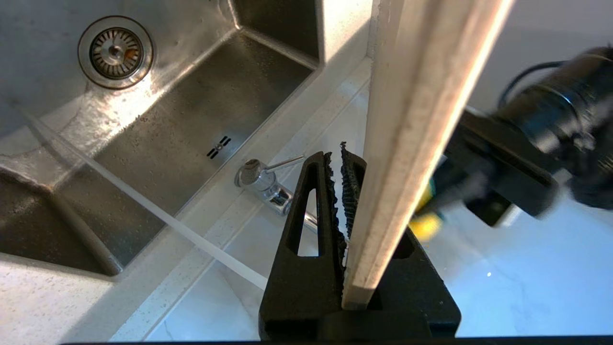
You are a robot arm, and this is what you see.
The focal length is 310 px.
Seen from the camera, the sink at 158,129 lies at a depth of 53.3 cm.
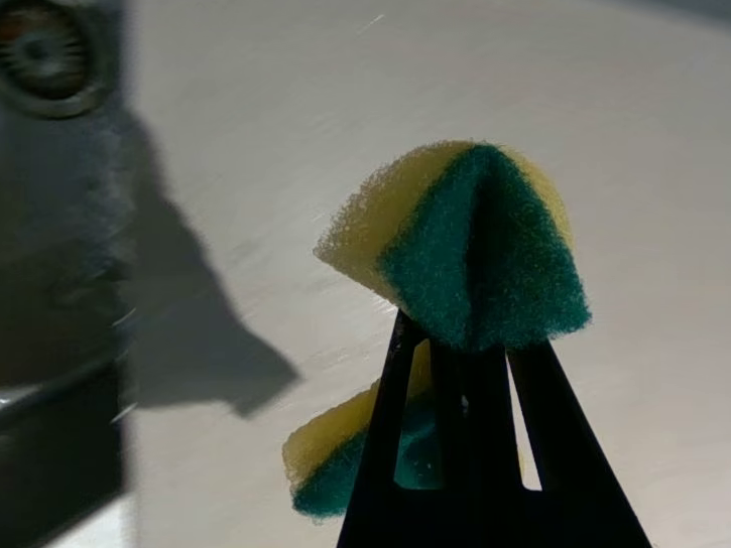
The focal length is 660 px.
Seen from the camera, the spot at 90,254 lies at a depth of 59.0 cm.
